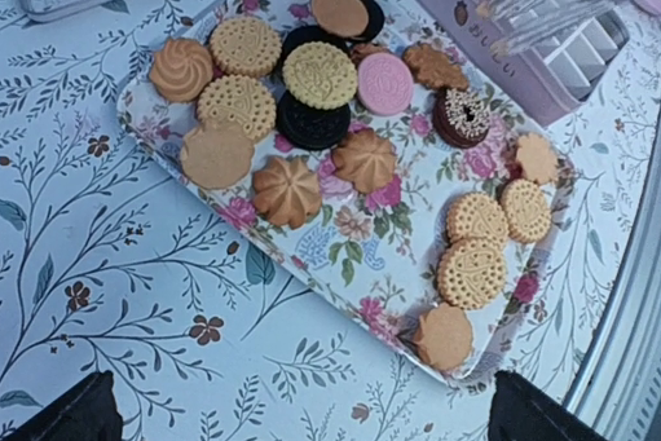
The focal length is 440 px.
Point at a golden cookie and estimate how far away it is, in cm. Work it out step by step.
Pixel: (242, 101)
Edge pixels: (203, 90), (274, 118)
Apparent size = √((274 - 203)² + (118 - 90)²) = 76 px
Physical size ≈ 4.7 cm
Distance = focal length × physical size / apparent size = 440 × 4.7 / 76 = 27.2 cm
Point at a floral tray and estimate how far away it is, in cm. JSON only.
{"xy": [371, 250], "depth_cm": 26.7}
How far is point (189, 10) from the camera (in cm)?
29.1
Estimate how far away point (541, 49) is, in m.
0.311
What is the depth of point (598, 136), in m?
0.362
